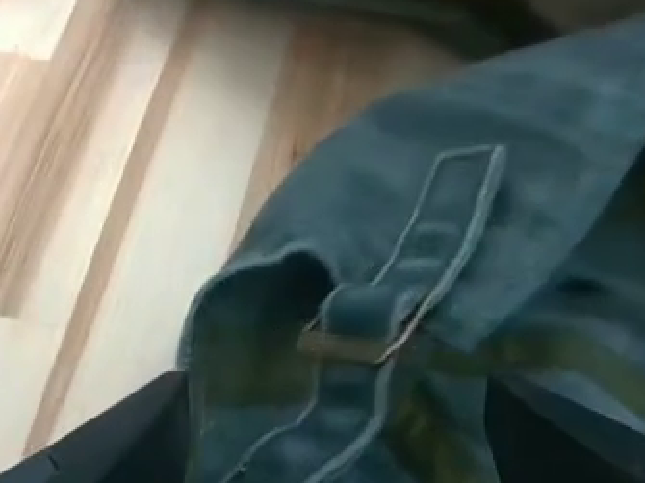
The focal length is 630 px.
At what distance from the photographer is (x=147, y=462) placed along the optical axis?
0.08 metres

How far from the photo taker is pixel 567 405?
3.60 inches

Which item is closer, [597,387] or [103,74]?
[597,387]

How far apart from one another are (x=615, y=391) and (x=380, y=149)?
0.11 m

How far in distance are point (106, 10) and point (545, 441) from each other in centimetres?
23.2

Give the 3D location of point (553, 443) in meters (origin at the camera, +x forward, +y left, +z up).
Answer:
(0.084, -0.031, -0.027)

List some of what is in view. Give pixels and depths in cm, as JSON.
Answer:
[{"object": "faded dark-green denim cap", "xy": [567, 303], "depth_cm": 19.9}]

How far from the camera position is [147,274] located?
0.662ft

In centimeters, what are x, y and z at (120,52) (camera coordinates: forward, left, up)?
(23.9, 7.8, 7.2)

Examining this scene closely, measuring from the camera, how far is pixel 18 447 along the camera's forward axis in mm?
177

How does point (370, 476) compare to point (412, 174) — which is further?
point (370, 476)

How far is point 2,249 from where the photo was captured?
204mm

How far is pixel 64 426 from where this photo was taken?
180 millimetres

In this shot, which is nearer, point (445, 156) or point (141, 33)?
point (445, 156)

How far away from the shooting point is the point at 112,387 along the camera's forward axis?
18.6 centimetres

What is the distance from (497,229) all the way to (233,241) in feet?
0.34

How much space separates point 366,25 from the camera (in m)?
0.25

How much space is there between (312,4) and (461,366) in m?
0.15
